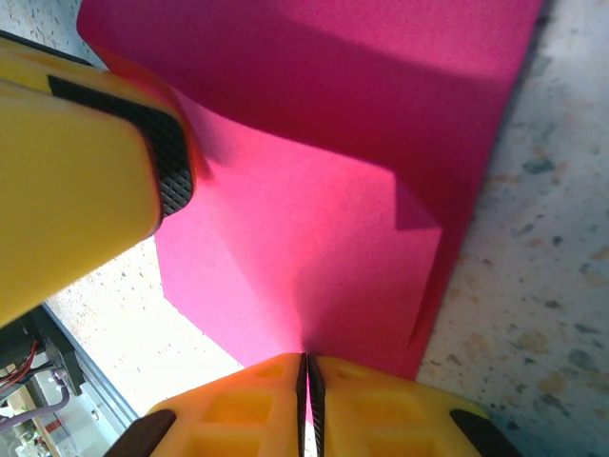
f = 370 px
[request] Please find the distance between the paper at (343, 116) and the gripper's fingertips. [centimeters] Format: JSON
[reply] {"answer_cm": 6.3}
